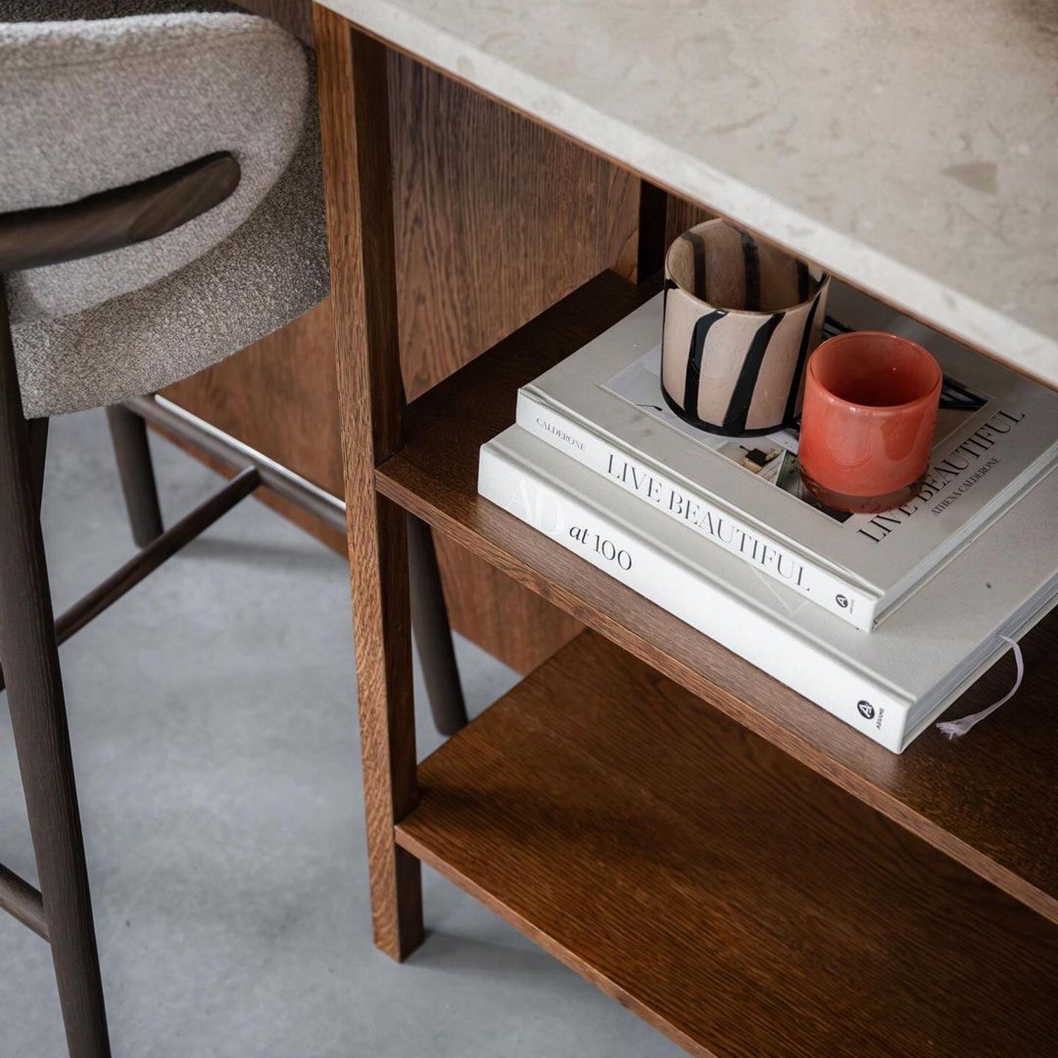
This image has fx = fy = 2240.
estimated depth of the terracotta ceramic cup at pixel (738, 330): 1.4 m
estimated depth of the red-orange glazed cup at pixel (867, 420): 1.3 m
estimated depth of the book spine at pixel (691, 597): 1.4 m
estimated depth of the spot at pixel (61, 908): 1.6 m
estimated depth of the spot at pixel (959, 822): 1.3 m
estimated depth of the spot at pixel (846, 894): 1.7 m
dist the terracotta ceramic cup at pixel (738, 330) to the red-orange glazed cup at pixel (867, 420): 0.1 m
